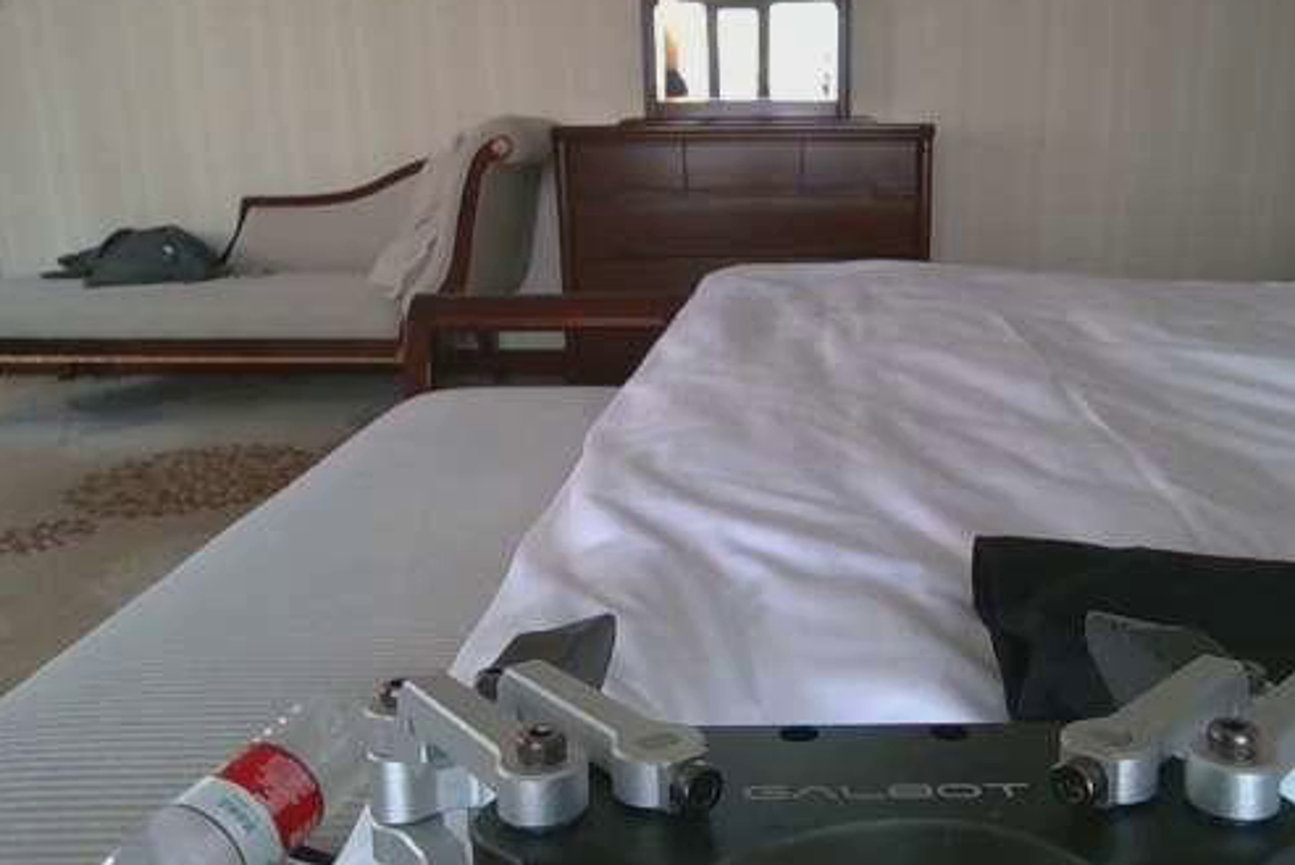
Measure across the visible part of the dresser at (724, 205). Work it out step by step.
Actual size ≈ 114.2 cm
Edges: (560, 205), (931, 205)
Size in the image = 931 - 560 = 371 px
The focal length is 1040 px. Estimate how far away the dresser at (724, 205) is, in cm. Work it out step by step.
Depth = focal length × actual size / size in the image = 1040 × 114.2 / 371 = 320.1 cm
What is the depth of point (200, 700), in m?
0.774
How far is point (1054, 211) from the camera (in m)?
3.678
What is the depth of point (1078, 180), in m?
3.652
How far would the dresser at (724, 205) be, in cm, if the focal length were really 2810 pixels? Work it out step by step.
Depth = focal length × actual size / size in the image = 2810 × 114.2 / 371 = 865.0 cm
